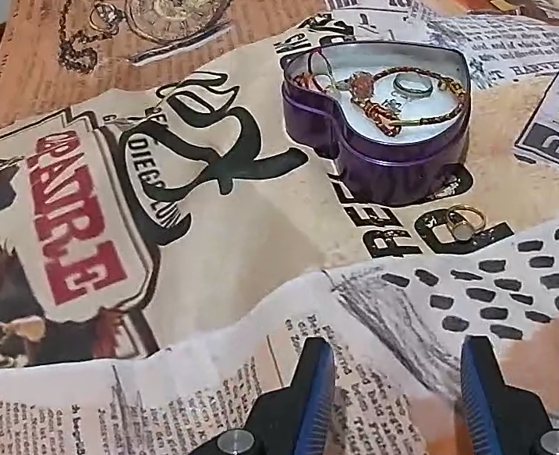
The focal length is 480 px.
(1) Range to the spot at pixel (465, 226)? Roughly is fine. Reply in plain English.
Solution: Roughly 0.20 meters from the viewpoint.
(2) In terms of distance from the camera, by what margin does the spot at pixel (480, 89) exceed the spot at pixel (4, 394)? Roughly is fine. Reply in plain English.
Solution: It's 0.10 meters farther away.
(3) Which is closer to where the photo was taken from, the spot at pixel (171, 19) or the spot at pixel (405, 264)? Reply in plain English.
Solution: The nearer one is the spot at pixel (405, 264).
(4) Between the spot at pixel (526, 422) and the spot at pixel (449, 74), what's closest to the camera? Reply in plain English.
Solution: The spot at pixel (526, 422) sits closer.
